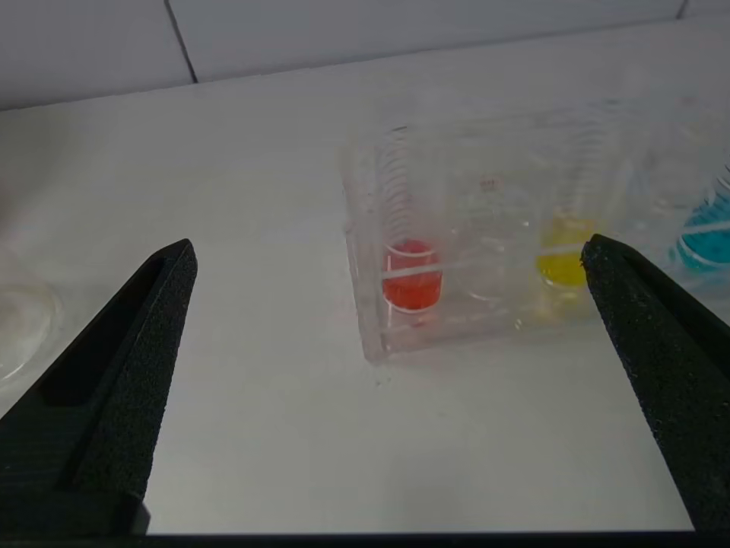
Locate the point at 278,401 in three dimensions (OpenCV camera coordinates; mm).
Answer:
(-43, 63, 242)

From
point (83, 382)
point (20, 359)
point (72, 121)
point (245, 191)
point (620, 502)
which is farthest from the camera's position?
point (72, 121)

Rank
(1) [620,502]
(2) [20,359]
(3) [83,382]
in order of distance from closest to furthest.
(3) [83,382] → (1) [620,502] → (2) [20,359]

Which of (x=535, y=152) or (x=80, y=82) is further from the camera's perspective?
(x=80, y=82)

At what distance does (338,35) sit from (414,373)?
271mm

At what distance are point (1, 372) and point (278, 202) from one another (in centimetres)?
17.9

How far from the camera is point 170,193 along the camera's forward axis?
321 millimetres

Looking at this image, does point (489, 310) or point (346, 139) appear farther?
point (346, 139)

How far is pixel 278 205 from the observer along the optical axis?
12.26 inches

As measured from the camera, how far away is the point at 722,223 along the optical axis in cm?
21.1

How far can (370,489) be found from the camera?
0.714 ft

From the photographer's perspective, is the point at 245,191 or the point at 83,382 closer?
the point at 83,382

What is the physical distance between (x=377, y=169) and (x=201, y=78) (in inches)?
6.92

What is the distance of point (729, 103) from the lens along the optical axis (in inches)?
13.68

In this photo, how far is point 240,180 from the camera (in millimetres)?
326

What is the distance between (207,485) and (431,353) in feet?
0.41

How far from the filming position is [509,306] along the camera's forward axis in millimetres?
264

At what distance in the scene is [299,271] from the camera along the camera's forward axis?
284 millimetres

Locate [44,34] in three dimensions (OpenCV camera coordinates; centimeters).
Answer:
(-23.0, -17.2, 34.2)

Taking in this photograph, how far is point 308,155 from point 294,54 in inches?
4.13

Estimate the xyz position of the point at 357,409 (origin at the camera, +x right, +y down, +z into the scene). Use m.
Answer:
(-0.004, 0.066, 0.238)

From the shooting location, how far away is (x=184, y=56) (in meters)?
0.37

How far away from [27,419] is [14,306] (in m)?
0.26
